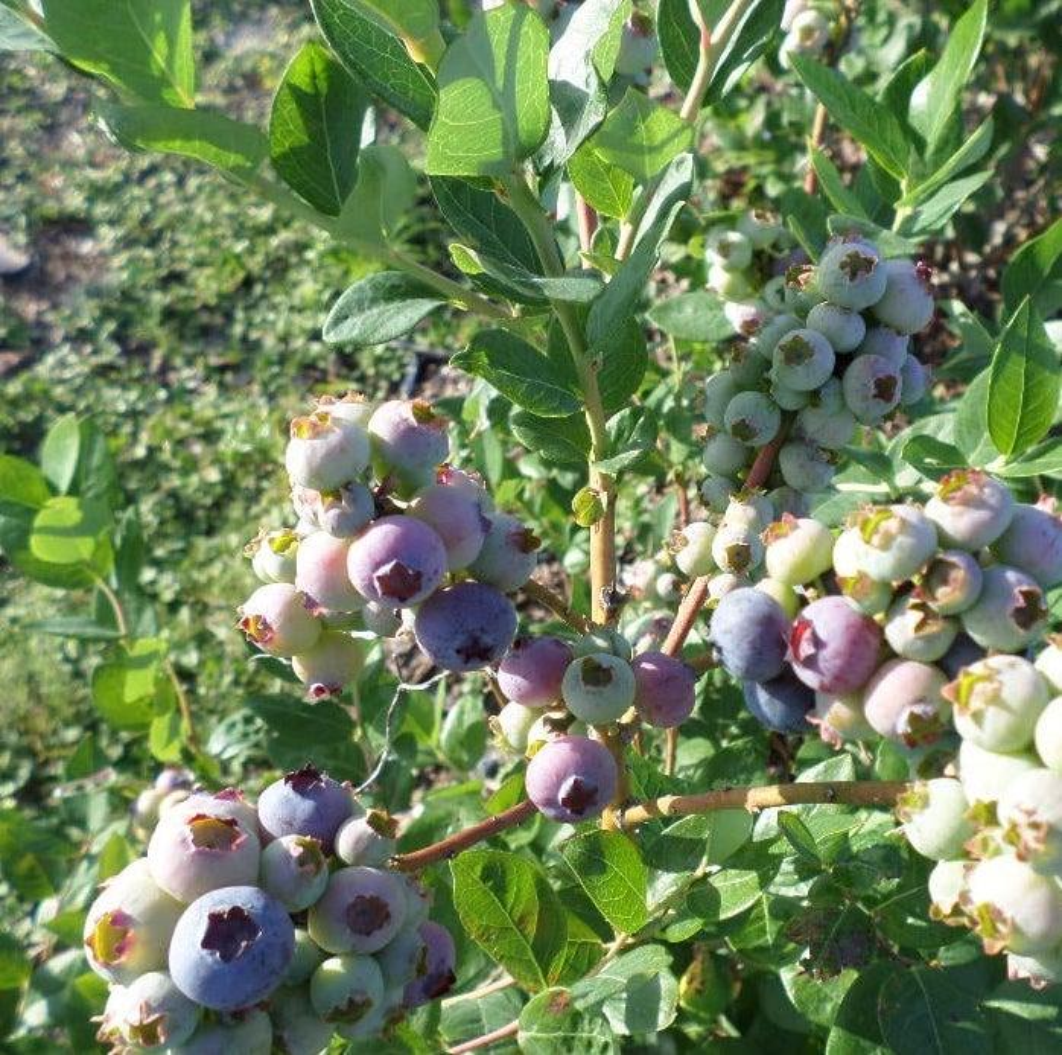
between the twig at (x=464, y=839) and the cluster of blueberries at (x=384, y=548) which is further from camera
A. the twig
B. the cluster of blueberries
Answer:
A. the twig
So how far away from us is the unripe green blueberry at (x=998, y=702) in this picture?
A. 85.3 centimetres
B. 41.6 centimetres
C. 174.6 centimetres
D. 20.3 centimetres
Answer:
D. 20.3 centimetres
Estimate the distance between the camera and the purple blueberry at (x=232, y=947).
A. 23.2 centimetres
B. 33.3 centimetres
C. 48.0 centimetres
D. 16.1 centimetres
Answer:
A. 23.2 centimetres
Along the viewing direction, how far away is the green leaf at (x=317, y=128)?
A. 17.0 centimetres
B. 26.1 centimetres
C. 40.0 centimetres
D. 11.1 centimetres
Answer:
B. 26.1 centimetres
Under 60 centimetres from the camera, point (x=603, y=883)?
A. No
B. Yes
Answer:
B. Yes
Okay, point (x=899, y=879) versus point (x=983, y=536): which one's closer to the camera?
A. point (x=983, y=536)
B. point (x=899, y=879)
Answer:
A. point (x=983, y=536)
